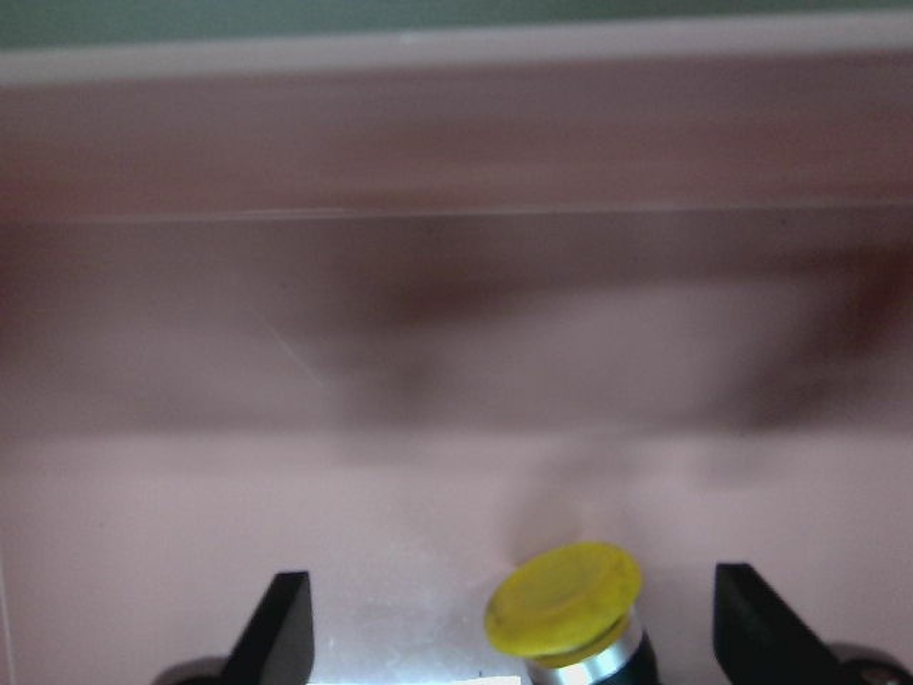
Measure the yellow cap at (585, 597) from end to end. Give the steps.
Actual size ~ 3.6 cm
Edges: (488, 634), (639, 577)
Apparent size = sqrt((639 - 488)**2 + (634 - 577)**2) = 161 px
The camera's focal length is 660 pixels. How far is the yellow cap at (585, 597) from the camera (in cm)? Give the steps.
Depth = focal length * actual size / apparent size = 660 * 3.6 / 161 = 14.8 cm
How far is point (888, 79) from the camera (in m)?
0.069
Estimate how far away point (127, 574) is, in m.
0.184
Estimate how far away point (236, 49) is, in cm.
6.2
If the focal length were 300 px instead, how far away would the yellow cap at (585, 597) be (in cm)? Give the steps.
Depth = focal length * actual size / apparent size = 300 * 3.6 / 161 = 6.7 cm
